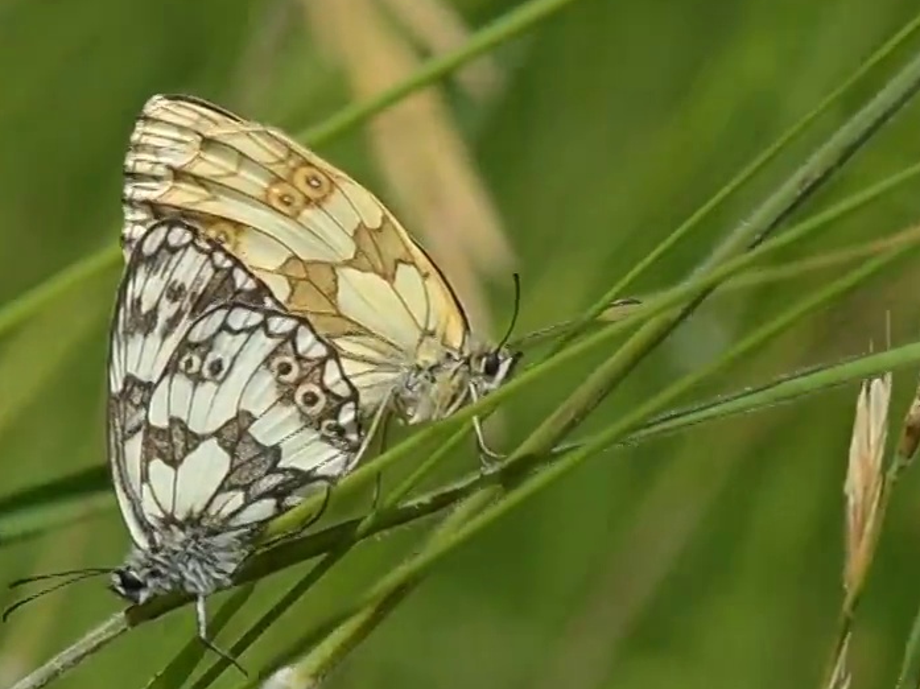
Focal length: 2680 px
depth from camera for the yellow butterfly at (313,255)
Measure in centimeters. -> ~20.4 cm
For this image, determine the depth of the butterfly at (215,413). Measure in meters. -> ~0.173 m
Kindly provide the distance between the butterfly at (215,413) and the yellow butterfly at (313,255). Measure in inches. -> ~1.3 in
